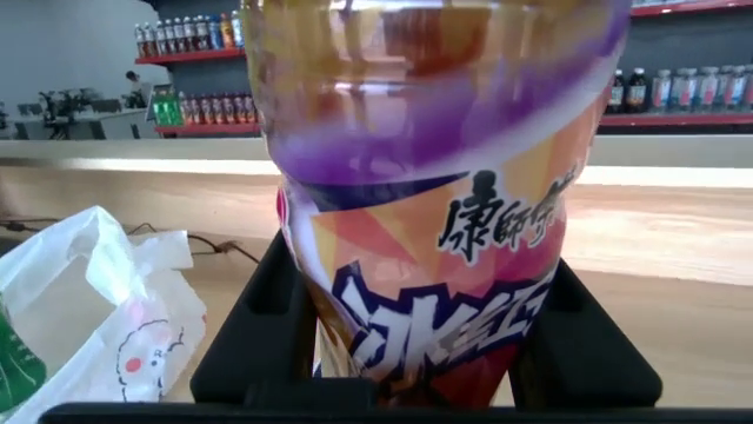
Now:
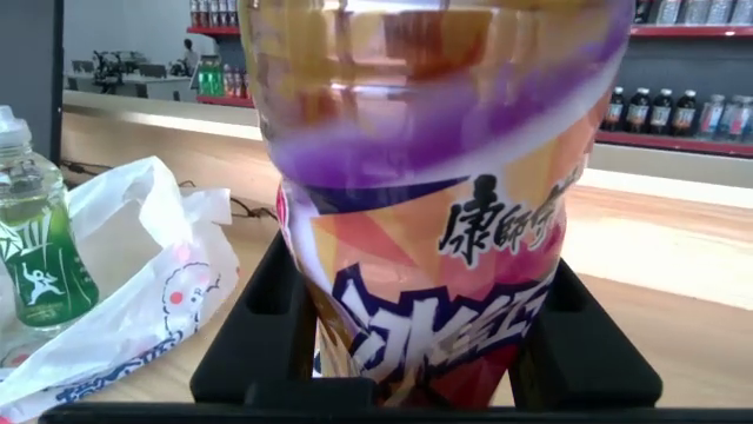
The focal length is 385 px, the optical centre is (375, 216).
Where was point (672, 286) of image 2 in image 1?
[656, 271]
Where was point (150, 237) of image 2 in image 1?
[99, 296]
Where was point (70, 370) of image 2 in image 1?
out of view
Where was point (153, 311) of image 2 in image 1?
[106, 385]
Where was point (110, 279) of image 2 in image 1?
[56, 353]
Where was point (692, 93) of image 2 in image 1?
[641, 71]
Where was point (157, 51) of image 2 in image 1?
[107, 85]
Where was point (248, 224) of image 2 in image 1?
[215, 261]
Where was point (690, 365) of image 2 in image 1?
[687, 354]
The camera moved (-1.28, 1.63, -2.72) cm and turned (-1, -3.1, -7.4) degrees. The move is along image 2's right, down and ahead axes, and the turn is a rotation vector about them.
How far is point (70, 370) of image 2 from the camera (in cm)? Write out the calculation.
In image 1: out of view, so can't triangulate
Estimated depth: about 33.0 cm
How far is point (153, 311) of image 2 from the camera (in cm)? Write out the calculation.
In image 1: (106, 385)
Lens distortion: small
Without the rotation = (106, 385) rotated by (1, 3.1, 7.4) degrees = (120, 338)
Shift in x = 120 - 153 = -33 px
Pixels from centre = 120 - 375 = -255 px
Depth = (focal length * move right - pixels from centre * move ahead) / shift = (385 * (-1.28) - (-255) * (-2.72)) / (-33) = (-492.8 - 693.6) / (-33) = -1186.4 / (-33) = 36.0 cm
